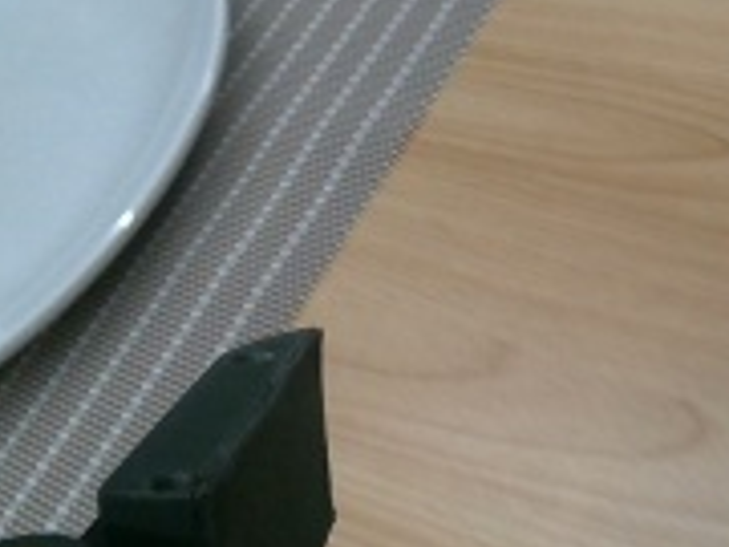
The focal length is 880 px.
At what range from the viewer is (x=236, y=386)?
0.289 feet

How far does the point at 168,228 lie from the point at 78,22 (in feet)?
0.338

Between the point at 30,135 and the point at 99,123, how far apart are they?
2.4 centimetres

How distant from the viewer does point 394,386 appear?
7.11 inches

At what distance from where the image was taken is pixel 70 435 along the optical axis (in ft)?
0.684

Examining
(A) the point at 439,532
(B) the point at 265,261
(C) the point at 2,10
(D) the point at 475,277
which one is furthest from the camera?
(C) the point at 2,10

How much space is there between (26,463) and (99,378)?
0.94 inches

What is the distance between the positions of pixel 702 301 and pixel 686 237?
16 millimetres

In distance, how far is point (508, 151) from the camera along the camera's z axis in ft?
0.669

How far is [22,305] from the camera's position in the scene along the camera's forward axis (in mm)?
215

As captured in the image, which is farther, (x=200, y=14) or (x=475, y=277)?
(x=200, y=14)

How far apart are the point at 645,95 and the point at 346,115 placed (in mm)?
76

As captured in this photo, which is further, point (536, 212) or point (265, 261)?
point (265, 261)

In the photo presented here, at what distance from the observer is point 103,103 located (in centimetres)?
27.5

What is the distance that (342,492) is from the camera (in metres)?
0.172

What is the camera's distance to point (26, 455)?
210 millimetres

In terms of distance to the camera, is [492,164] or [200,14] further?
[200,14]

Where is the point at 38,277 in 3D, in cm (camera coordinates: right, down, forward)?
(-7.8, 0.2, 23.2)

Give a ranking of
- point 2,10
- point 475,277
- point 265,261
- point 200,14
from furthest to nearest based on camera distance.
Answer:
point 2,10 > point 200,14 > point 265,261 > point 475,277

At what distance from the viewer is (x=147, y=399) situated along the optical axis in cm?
20.5

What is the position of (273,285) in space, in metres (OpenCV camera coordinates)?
(-0.020, 0.003, 0.210)

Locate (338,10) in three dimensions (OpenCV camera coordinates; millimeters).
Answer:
(-6, -74, 258)
